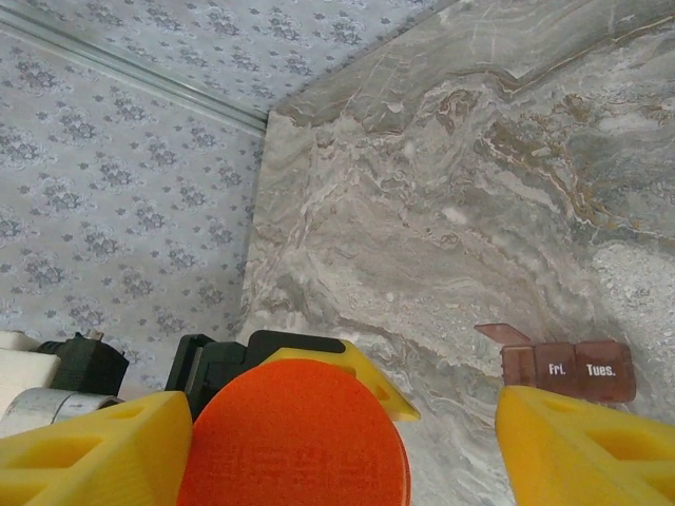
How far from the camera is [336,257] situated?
545 millimetres

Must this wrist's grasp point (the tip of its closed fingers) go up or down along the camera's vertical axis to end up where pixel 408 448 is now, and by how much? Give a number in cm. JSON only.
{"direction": "down", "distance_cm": 15.7}

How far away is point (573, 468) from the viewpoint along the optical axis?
6.5 centimetres

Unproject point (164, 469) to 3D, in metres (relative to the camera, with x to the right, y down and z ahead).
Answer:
(-0.035, 0.043, 0.082)

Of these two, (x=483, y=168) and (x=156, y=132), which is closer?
(x=483, y=168)

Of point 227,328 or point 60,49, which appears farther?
point 227,328

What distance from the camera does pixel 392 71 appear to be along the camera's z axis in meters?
0.528

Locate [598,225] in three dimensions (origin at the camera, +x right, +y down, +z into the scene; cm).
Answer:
(19.7, -2.2, 30.9)

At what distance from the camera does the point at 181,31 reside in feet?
1.983

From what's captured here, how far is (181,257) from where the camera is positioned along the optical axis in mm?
736

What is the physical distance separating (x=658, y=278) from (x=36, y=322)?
73.6 cm

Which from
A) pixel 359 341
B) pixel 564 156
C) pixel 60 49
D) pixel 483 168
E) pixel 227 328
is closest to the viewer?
pixel 564 156

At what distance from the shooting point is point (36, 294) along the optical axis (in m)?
0.597

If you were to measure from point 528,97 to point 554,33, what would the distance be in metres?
0.059

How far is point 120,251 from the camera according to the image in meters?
0.673

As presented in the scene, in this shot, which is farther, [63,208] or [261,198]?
[261,198]

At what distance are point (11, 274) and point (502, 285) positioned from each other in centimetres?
64.9

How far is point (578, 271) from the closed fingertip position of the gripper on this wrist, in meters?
0.288

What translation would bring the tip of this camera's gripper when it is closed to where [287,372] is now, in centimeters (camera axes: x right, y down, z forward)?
(-1.3, -0.7, 0.4)

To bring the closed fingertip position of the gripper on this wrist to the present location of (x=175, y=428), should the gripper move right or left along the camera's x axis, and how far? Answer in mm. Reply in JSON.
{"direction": "left", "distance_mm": 36}

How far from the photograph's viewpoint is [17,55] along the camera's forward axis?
59.8 cm

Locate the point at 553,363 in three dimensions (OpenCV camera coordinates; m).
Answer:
(0.154, 0.079, 0.294)

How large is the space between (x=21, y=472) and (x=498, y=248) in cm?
36.6

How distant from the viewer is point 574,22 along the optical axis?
0.353 meters

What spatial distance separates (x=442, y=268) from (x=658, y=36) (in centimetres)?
24.6

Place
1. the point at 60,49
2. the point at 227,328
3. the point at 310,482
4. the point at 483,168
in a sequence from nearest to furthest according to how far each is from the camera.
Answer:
the point at 310,482 → the point at 483,168 → the point at 60,49 → the point at 227,328

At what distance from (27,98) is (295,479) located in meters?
0.741
